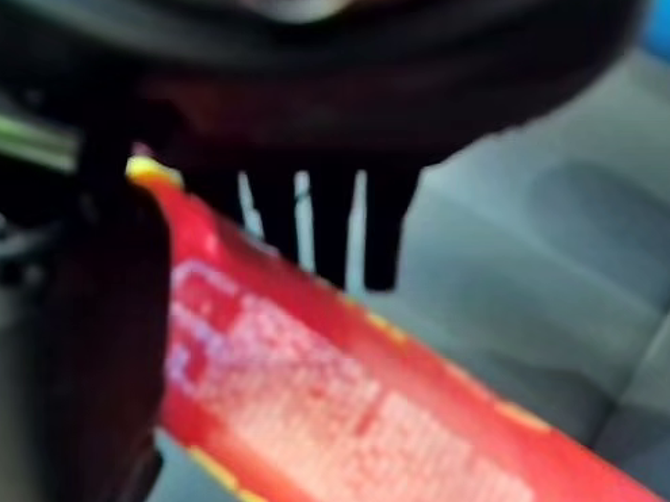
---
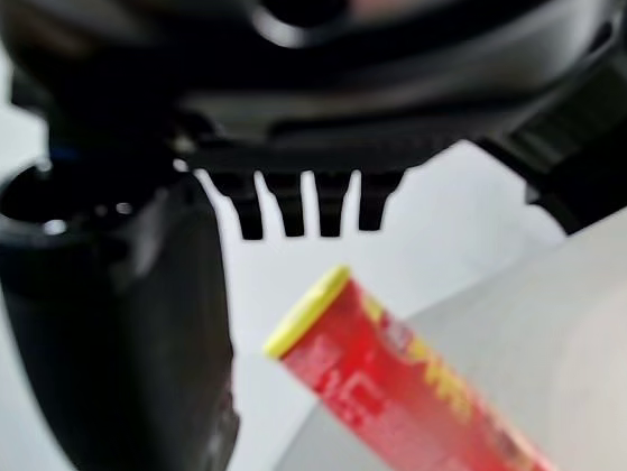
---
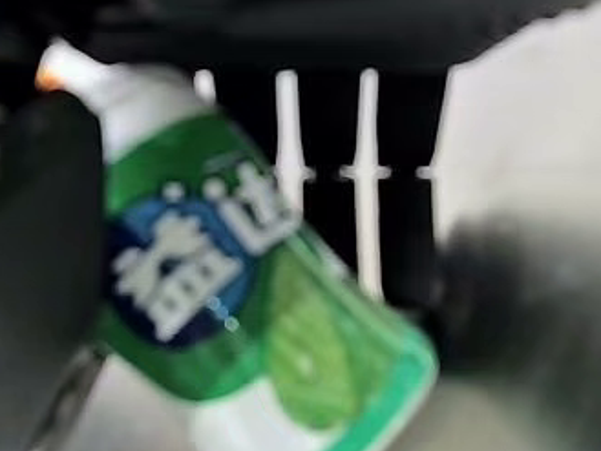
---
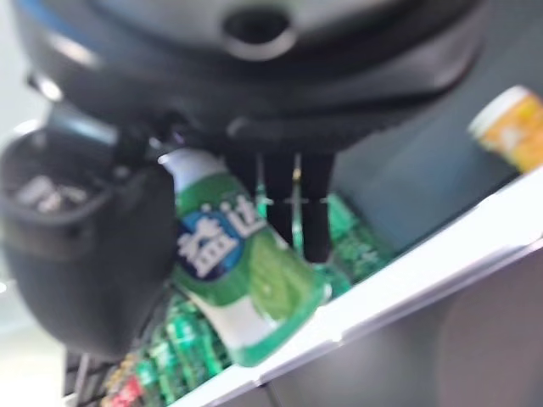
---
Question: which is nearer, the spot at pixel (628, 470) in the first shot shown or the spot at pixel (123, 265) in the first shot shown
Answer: the spot at pixel (123, 265) in the first shot shown

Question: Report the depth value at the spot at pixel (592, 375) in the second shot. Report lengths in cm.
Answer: about 24.4 cm

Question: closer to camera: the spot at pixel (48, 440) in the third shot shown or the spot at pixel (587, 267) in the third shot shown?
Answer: the spot at pixel (48, 440) in the third shot shown

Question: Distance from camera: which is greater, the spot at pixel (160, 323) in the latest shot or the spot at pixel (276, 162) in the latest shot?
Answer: the spot at pixel (276, 162) in the latest shot

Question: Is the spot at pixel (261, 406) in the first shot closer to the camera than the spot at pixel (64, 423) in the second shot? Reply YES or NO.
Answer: NO

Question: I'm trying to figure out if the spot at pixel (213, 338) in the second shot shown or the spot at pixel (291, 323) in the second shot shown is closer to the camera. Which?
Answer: the spot at pixel (213, 338) in the second shot shown

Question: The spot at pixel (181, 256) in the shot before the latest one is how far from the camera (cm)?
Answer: about 7.8 cm

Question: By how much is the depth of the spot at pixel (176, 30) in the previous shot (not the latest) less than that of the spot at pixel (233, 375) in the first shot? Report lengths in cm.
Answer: 2.1 cm

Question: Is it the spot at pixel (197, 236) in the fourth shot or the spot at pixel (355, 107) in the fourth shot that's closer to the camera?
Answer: the spot at pixel (355, 107) in the fourth shot

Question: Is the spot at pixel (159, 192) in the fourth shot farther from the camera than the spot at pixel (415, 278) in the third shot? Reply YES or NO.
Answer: NO

